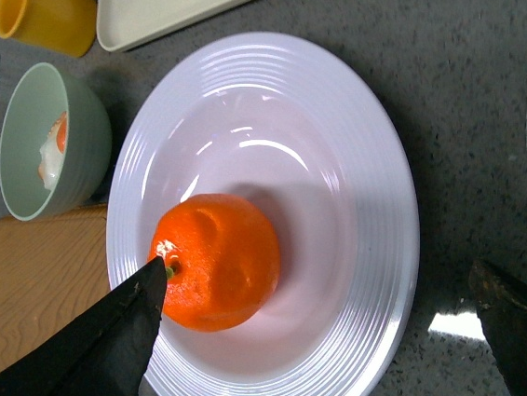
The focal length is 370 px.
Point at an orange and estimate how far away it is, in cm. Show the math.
Position in the image: (216, 241)
Edge pixels: (199, 195), (233, 325)
Apparent span = √((233 - 199)² + (325 - 195)²) = 134 px
Real span ≈ 6.9 cm
Depth = focal length · real span / apparent span = 370 · 6.9 / 134 = 19.1 cm
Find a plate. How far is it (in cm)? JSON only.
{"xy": [262, 117], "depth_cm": 22.0}
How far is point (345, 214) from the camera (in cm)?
18.5
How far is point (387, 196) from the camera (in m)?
0.15
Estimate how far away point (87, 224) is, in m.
0.32
